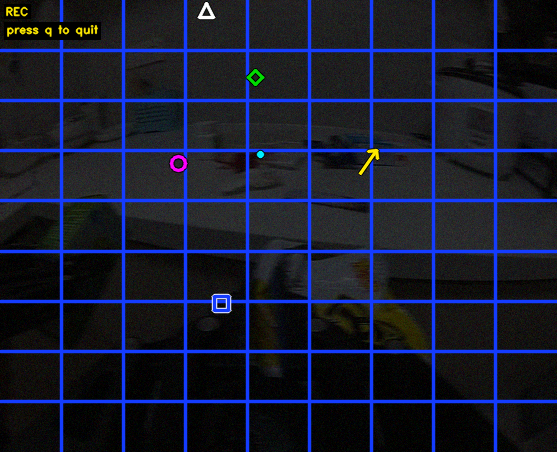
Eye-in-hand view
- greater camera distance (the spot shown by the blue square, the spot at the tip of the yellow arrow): The spot at the tip of the yellow arrow
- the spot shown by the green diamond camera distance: 25.1 in
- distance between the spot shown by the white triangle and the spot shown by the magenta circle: 21.2 in
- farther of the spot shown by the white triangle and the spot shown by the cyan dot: The spot shown by the white triangle
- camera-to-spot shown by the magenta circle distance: 16.8 in
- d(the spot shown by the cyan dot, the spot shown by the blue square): 13.0 in
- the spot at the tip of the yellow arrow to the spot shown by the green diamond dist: 17.6 in
